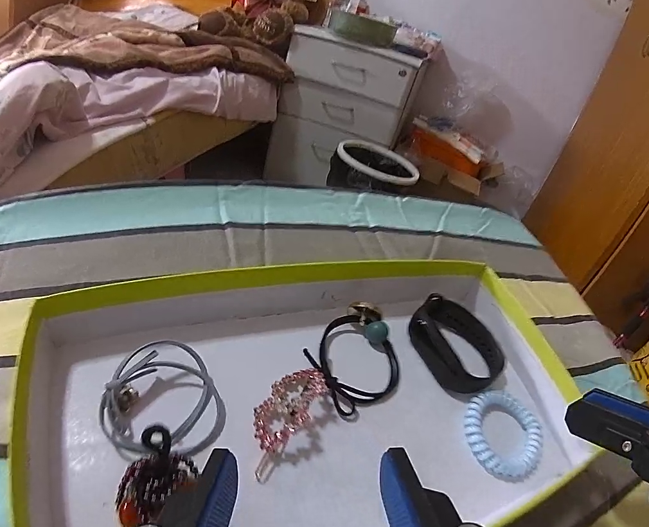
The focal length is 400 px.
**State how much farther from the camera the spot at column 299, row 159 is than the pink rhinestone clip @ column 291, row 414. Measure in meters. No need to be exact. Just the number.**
1.15

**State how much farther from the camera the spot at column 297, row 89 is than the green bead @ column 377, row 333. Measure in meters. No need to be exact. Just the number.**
0.96

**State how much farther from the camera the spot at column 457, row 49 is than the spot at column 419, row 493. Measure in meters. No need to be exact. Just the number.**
1.24

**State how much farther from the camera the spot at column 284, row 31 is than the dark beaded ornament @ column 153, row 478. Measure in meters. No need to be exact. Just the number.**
0.95

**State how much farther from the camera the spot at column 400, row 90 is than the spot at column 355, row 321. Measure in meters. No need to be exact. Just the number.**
0.87

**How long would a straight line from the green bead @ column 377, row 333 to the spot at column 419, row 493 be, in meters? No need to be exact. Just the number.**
0.13

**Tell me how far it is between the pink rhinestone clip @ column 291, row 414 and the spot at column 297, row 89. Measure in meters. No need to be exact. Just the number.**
1.19

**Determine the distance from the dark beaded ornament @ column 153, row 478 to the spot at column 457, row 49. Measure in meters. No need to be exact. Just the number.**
1.63

